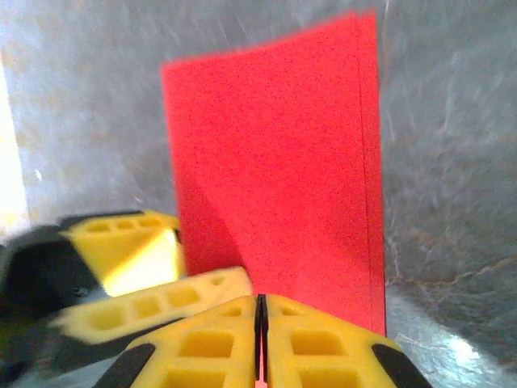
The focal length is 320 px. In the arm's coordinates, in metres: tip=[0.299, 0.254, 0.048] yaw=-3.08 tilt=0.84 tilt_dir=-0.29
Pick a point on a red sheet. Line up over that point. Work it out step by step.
Red sheet: pixel (273, 123)
Spot straight below the gripper: (320, 279)
Gap right in the picture: about -0.022 m
Gap up in the picture: about 0.055 m
Picture right, in the arm's axes = (cos(yaw), sin(yaw)) = (cos(-3.08), sin(-3.08)) = (-0.998, -0.062)
Picture up, in the arm's axes = (-sin(yaw), cos(yaw)) = (0.062, -0.998)
Move = gap right * picture right + gap up * picture up = -0.022 * (-0.998, -0.062) + 0.055 * (0.062, -0.998) = (0.025, -0.054) m
Goal = tip + move = (0.299, 0.254) + (0.025, -0.054) = (0.324, 0.200) m
Distance to move = sqrt(0.025^2 + (-0.054)^2) = 0.060 m
Lined up to begin with (within 0.02 m)? 0.060 >= 0.02, so no
